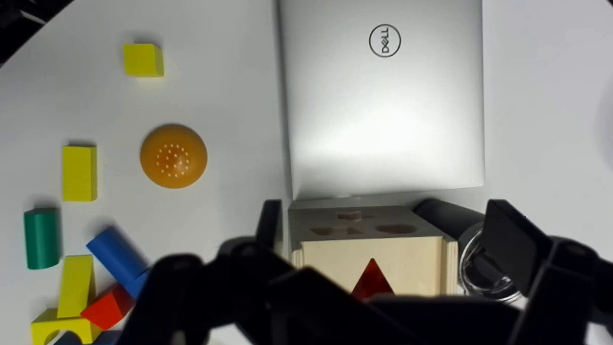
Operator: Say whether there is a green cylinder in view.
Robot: Yes, there is a green cylinder at the left side of the picture.
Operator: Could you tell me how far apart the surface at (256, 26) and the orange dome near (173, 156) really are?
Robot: About 16.6 cm
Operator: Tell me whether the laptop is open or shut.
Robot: The laptop is shut.
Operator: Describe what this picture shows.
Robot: A dark gripper reaches over a white table holding a silver Dell laptop, a box with holes in its top, an orange bun-like dome, a black and silver cylindrical object, and colourful toy blocks.
